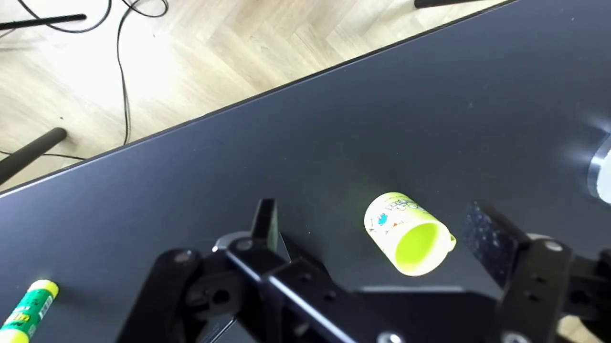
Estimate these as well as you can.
Q1. Before I do anything, I need to know how wide the yellow mug is. Report lengths in m.
A1. approx. 0.083 m

Q2. What does the yellow mug measure lengthwise (m)?
A2. approx. 0.128 m

Q3. Looking at this photo, what's the depth of the yellow mug (m)?
A3. approx. 0.510 m

